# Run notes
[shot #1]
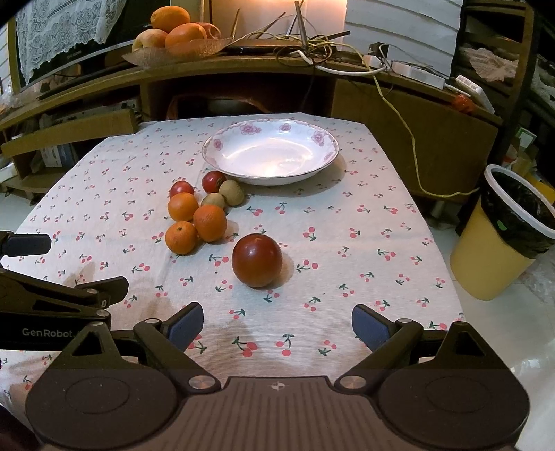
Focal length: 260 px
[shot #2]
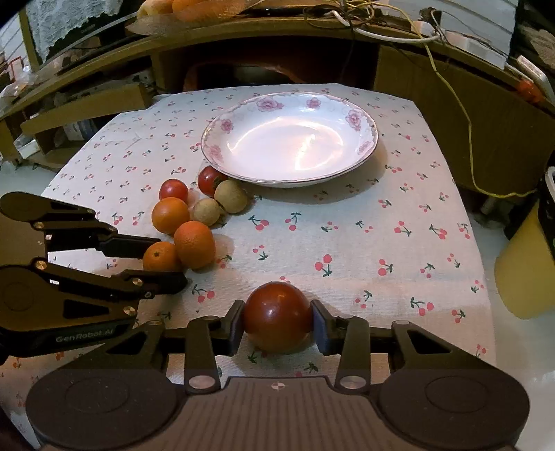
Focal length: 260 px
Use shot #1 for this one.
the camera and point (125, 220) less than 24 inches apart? yes
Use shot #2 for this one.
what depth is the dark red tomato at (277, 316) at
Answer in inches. The camera is 4.7 inches from the dark red tomato at (277, 316).
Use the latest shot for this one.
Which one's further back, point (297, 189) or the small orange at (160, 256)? Probably point (297, 189).
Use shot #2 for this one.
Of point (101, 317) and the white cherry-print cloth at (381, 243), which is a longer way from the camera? I think the white cherry-print cloth at (381, 243).
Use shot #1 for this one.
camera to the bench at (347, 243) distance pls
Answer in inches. About 9.7 inches.
